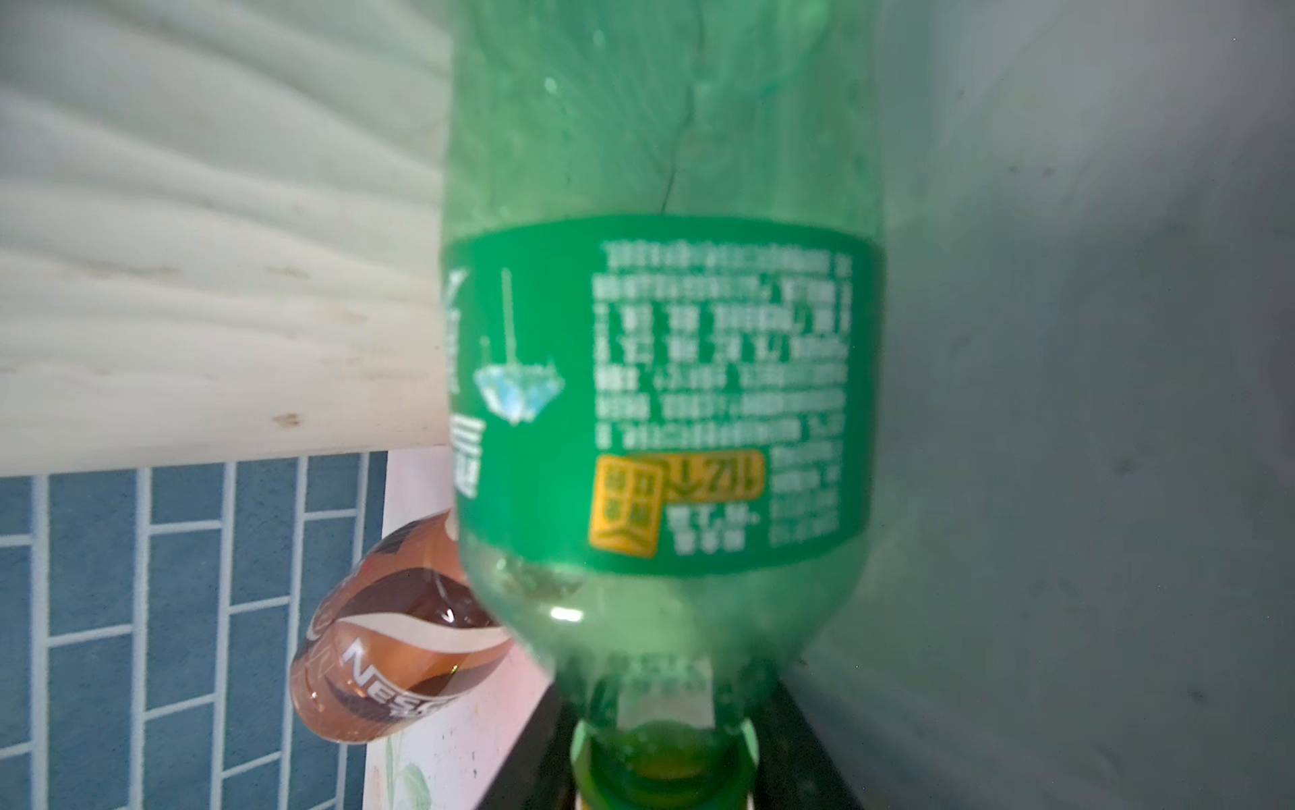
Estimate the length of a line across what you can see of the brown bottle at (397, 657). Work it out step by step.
Actual size ≈ 4.8 cm
Opposite edges: (353, 571), (427, 713)
Size in pixels = √((427 - 353)² + (713 - 571)²) = 160 px
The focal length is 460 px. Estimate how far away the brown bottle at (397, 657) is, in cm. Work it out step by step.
Distance = focal length × actual size / size in pixels = 460 × 4.8 / 160 = 13.8 cm
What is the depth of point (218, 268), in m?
0.074
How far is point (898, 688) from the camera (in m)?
0.075
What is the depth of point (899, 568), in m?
0.076
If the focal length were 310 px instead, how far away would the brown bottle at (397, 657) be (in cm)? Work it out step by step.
Distance = focal length × actual size / size in pixels = 310 × 4.8 / 160 = 9.3 cm
